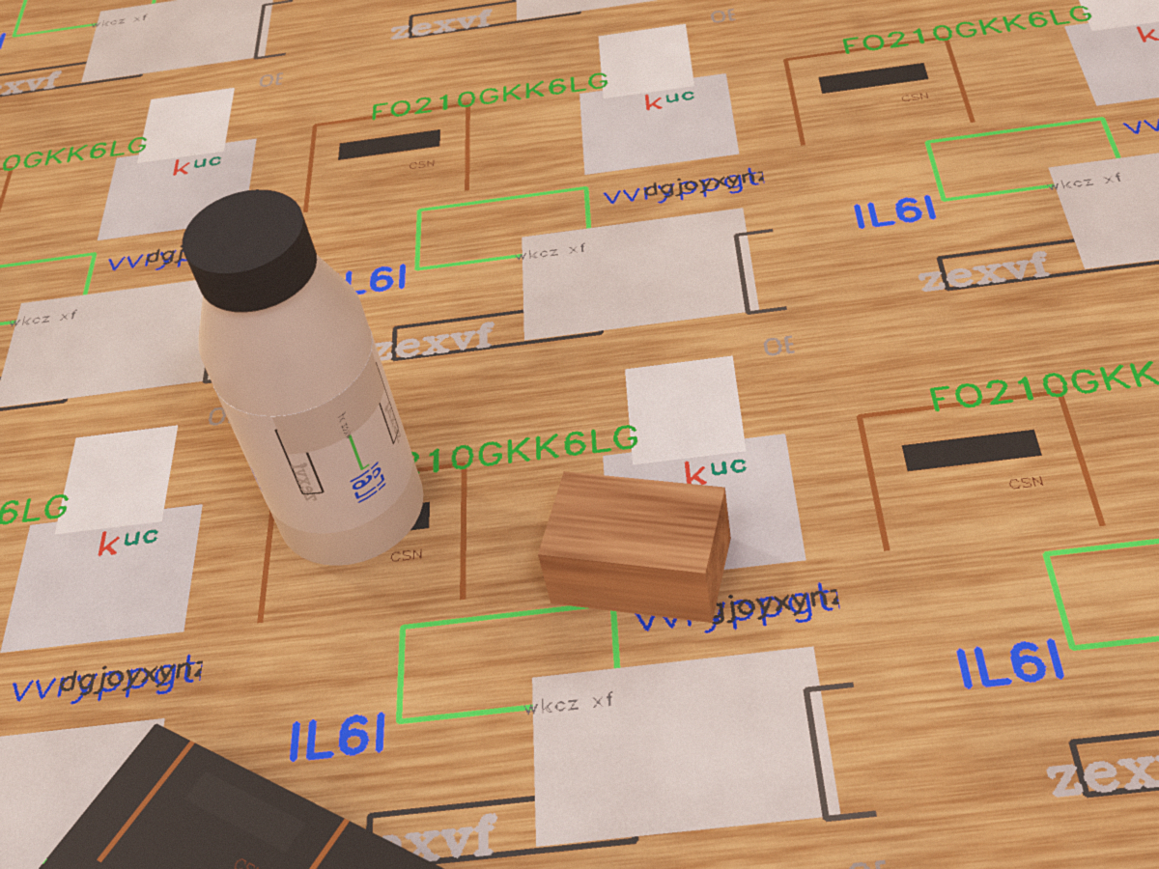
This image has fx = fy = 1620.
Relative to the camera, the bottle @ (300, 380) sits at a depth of 40.4 centimetres.
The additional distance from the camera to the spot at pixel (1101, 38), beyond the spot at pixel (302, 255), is 17.4 centimetres.
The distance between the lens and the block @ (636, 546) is 42.1 centimetres.
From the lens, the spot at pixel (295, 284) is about 39.3 centimetres away.
